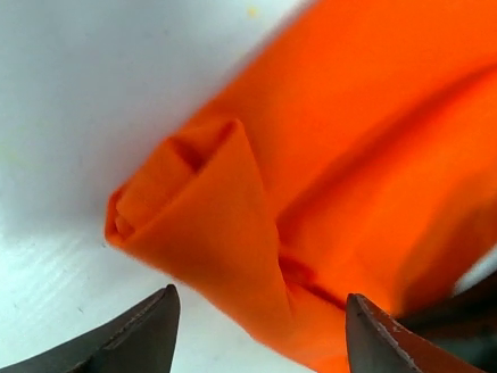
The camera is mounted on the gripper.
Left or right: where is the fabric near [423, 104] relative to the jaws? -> right
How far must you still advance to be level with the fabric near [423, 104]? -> 10.3 centimetres
